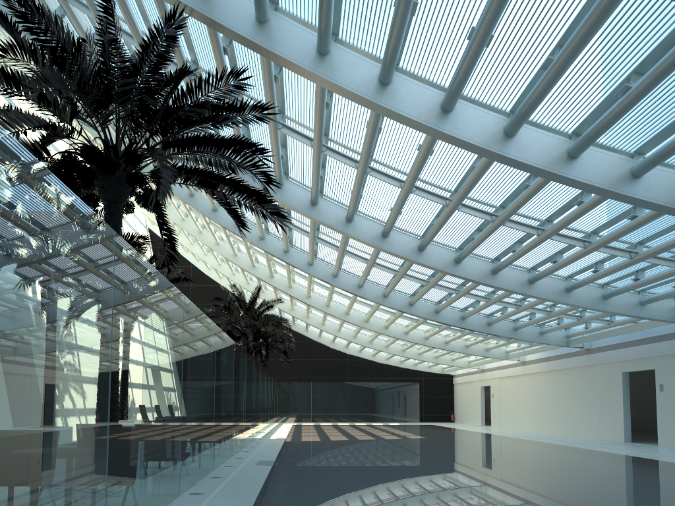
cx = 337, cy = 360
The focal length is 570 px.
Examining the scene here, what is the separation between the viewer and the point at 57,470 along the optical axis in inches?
147

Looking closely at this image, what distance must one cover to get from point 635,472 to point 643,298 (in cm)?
553

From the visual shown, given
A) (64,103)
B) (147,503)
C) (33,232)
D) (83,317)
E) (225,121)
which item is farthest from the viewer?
(64,103)

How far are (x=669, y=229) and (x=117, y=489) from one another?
10313 millimetres

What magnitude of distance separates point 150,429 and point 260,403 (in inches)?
613

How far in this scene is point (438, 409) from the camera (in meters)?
39.0

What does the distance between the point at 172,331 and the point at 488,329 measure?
50.0 feet

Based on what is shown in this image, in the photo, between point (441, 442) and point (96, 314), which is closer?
point (96, 314)

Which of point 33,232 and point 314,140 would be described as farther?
point 314,140

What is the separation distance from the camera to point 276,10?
8225mm

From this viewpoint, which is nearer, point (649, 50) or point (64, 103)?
point (64, 103)

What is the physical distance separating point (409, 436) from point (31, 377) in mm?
19883

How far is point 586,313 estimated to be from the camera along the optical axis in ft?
58.8

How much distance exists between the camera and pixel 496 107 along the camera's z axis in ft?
26.9

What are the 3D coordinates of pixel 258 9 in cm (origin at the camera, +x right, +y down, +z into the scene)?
(-106, -474, 776)

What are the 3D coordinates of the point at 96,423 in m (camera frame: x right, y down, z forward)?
(-1.86, 0.49, 4.45)

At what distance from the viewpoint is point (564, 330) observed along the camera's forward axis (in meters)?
20.6

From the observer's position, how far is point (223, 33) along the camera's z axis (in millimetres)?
8185

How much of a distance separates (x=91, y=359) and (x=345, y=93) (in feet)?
18.7

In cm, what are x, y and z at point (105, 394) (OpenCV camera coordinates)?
(-187, 28, 464)

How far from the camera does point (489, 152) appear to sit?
8144 mm

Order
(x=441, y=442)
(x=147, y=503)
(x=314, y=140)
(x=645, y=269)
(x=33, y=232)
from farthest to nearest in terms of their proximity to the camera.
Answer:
1. (x=441, y=442)
2. (x=645, y=269)
3. (x=314, y=140)
4. (x=147, y=503)
5. (x=33, y=232)

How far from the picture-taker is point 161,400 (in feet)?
21.3
